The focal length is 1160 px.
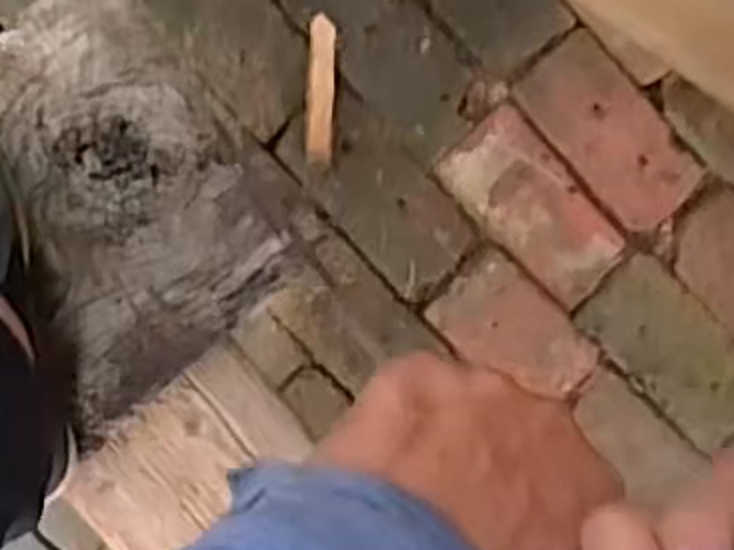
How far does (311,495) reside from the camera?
0.311 m

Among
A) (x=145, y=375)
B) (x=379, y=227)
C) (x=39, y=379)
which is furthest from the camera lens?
(x=379, y=227)

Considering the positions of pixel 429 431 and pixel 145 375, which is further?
pixel 145 375

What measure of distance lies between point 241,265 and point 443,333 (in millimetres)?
577

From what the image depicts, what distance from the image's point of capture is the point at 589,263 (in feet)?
4.357

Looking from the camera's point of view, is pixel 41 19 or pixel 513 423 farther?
pixel 41 19

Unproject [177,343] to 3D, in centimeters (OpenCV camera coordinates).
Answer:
(-12.4, 4.4, 74.7)

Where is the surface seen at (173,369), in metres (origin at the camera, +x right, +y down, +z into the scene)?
(-0.127, 0.062, 0.750)

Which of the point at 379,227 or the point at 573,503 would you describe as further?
the point at 379,227

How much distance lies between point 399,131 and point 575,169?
20.2 centimetres

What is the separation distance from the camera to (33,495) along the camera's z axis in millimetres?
609

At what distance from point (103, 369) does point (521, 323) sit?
0.671 meters

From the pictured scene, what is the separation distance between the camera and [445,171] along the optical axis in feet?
4.260

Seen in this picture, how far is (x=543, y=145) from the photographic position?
1.310 meters

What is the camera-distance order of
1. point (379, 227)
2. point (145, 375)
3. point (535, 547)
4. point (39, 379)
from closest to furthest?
1. point (535, 547)
2. point (39, 379)
3. point (145, 375)
4. point (379, 227)

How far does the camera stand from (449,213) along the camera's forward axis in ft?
4.270

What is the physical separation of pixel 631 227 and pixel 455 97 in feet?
0.813

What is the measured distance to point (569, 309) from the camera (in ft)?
4.368

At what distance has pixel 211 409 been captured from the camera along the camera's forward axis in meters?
0.784

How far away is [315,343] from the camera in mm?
1296

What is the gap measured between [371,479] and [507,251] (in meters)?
1.016

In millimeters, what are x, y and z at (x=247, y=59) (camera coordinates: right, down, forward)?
(-130, -232, 1255)
